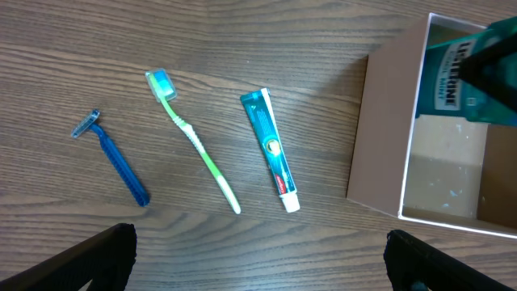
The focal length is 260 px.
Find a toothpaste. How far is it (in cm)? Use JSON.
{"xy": [255, 100], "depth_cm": 30.5}
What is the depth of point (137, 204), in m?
0.294
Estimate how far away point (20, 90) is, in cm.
28.3
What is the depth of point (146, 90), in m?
0.299
